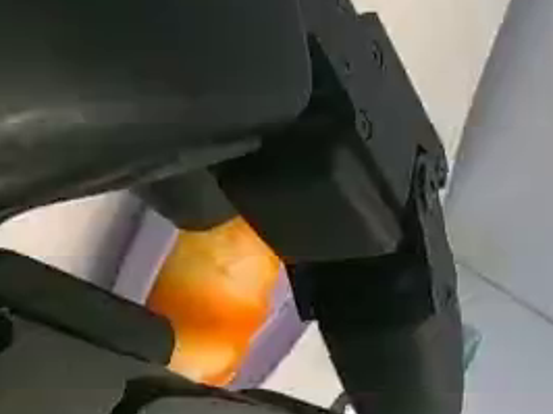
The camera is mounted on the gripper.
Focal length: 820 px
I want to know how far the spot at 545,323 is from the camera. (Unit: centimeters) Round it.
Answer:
68
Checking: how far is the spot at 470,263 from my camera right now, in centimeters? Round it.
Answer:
71
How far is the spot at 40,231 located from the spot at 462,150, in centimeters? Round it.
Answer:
46
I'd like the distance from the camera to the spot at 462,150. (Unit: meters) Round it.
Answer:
0.69
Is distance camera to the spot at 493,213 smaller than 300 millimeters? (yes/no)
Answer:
no
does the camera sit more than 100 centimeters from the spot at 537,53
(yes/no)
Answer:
no
